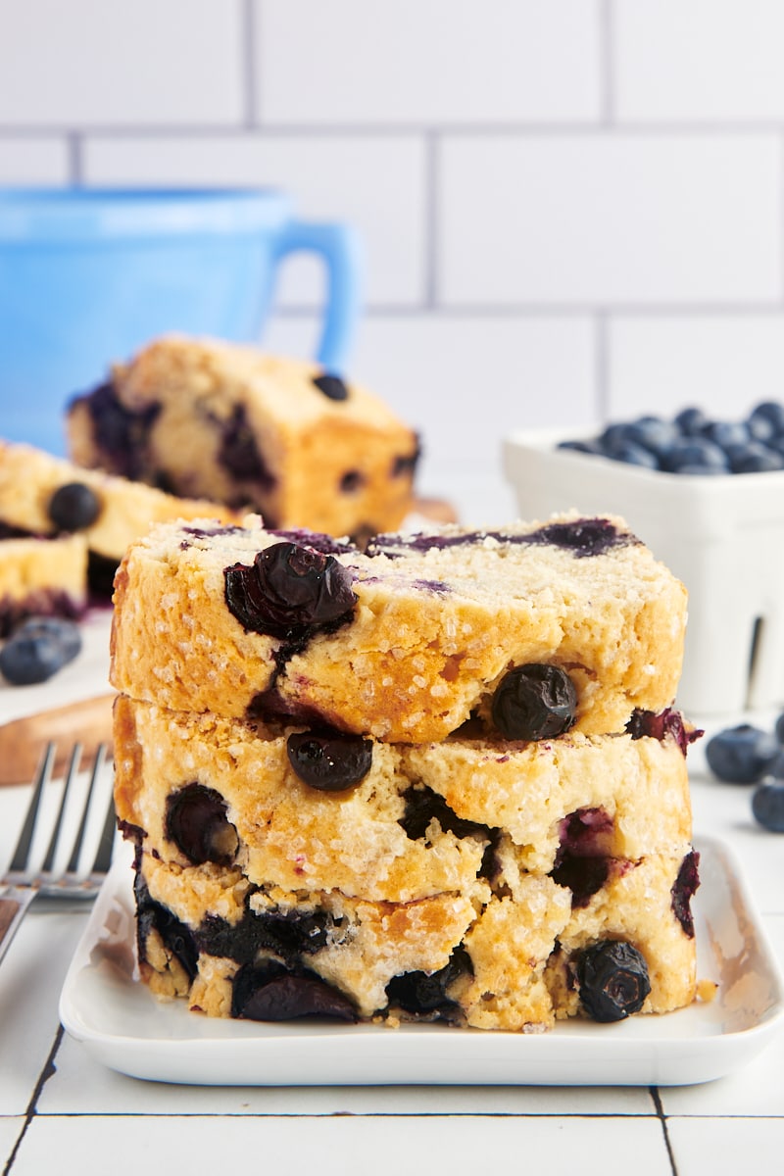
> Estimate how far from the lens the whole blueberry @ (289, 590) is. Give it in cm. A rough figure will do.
~37 cm
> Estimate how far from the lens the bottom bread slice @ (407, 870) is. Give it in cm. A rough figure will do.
~38 cm
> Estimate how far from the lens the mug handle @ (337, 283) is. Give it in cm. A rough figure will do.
~78 cm
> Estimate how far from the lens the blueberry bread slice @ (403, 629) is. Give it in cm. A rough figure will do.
~38 cm
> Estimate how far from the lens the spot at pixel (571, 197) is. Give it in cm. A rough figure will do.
~88 cm
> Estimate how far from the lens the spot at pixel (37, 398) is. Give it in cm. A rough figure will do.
~74 cm
